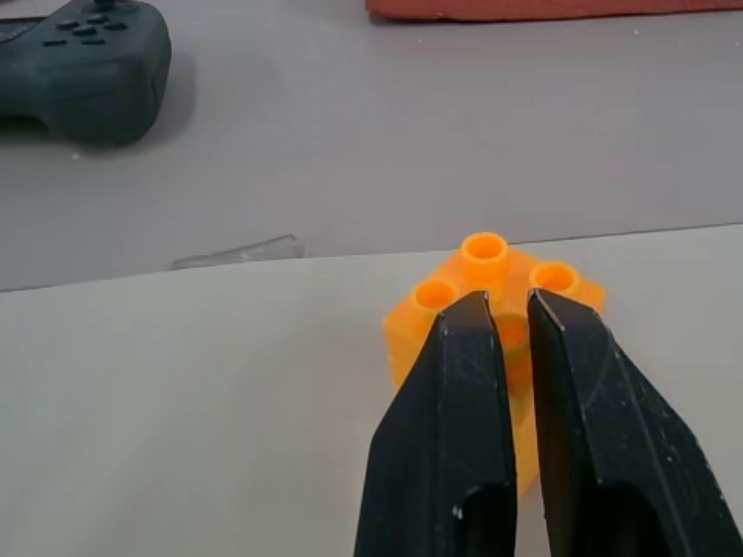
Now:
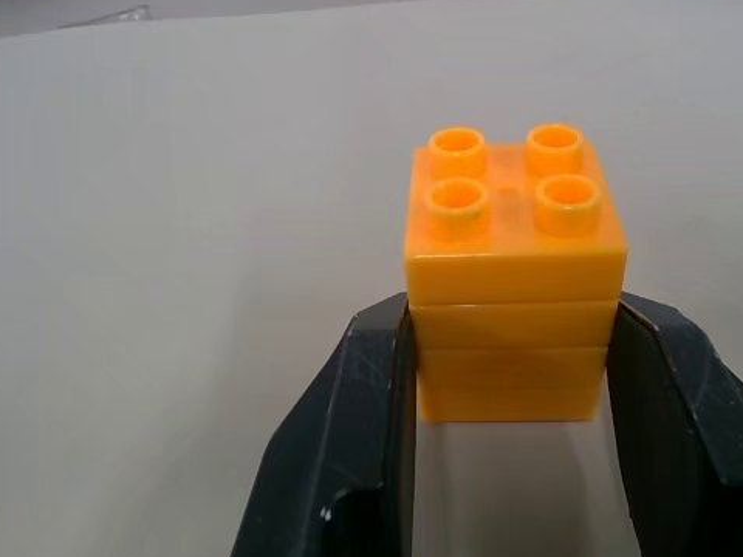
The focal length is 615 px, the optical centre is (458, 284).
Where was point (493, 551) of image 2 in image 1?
out of view
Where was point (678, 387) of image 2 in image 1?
on the gripper
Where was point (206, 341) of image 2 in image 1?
out of view
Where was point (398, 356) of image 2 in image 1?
on the gripper
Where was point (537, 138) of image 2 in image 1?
moved
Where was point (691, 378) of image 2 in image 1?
on the gripper
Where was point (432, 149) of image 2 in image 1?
moved
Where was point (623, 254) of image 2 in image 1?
moved
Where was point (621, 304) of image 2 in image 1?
on the gripper
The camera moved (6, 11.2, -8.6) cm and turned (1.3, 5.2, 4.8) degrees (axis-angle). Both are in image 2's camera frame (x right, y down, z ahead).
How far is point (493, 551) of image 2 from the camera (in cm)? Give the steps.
Same point in image 1: out of view, so can't triangulate
Estimated depth ≈ 9.3 cm
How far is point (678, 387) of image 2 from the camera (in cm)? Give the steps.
Same point in image 1: it moves with the camera, so can't triangulate
Estimated depth ≈ 7.2 cm
